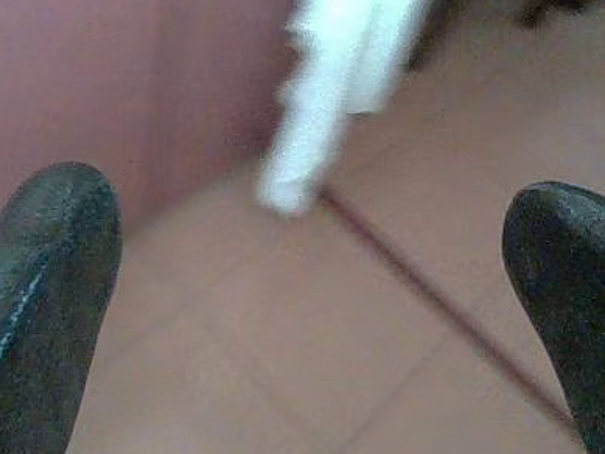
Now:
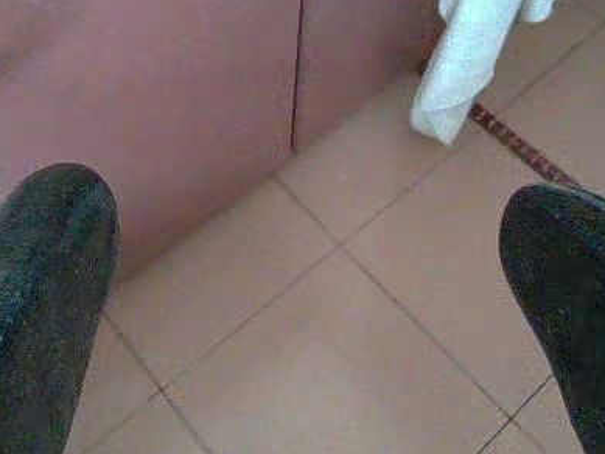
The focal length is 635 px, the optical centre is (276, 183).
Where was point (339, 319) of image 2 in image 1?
[184, 373]
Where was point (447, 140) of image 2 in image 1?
[289, 212]
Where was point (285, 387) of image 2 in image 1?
[127, 440]
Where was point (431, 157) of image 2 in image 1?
[275, 227]
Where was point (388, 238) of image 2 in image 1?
[233, 298]
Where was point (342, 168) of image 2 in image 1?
[194, 233]
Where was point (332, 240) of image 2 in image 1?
[180, 299]
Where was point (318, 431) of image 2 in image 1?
out of view
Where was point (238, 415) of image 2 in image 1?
out of view
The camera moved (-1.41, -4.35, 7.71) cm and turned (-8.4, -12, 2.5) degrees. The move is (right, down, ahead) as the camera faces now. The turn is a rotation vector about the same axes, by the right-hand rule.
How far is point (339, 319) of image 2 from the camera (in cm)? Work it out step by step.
In image 1: (184, 373)
Lens distortion: small
Corrected for the turn = (184, 373) rotated by (8.4, 12, -2.5) degrees = (325, 275)
Parallax in y = 275 - 319 = -44 px
Pixels from centre = 275 - 183 = 92 px
Depth = (focal length · move down - pixels from centre · move ahead) / parallax = (635 · (-4.35) - 92 · 7.71) / (-44) = (-2762.25 - 709.32) / (-44) = -3471.57 / (-44) = 78.9 cm
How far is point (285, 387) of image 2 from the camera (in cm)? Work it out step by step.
In image 1: (127, 440)
Lens distortion: small
Corrected for the turn = (127, 440) rotated by (8.4, 12, -2.5) degrees = (275, 335)
Parallax in y = 335 - 387 = -52 px
Pixels from centre = 335 - 183 = 152 px
Depth = (focal length · move down - pixels from centre · move ahead) / parallax = (635 · (-4.35) - 152 · 7.71) / (-52) = (-2762.25 - 1171.92) / (-52) = -3934.17 / (-52) = 75.7 cm
